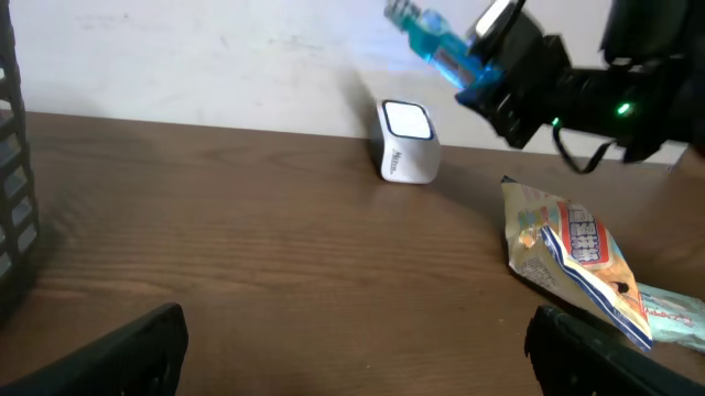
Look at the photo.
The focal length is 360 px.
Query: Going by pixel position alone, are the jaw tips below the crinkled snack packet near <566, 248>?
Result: yes
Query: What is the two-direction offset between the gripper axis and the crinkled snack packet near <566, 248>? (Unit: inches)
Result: 8.4 inches right, then 5.1 inches down
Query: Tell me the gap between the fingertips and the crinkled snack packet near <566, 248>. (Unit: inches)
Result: 13.3 inches
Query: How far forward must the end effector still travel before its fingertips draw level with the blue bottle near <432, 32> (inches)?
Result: 14.0 inches
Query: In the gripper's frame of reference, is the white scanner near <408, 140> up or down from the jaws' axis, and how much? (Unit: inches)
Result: 2.9 inches down
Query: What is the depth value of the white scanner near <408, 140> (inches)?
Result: 19.6 inches
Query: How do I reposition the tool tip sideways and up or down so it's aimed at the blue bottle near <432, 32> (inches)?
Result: 3.3 inches right, then 2.5 inches up
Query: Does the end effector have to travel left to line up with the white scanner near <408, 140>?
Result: no
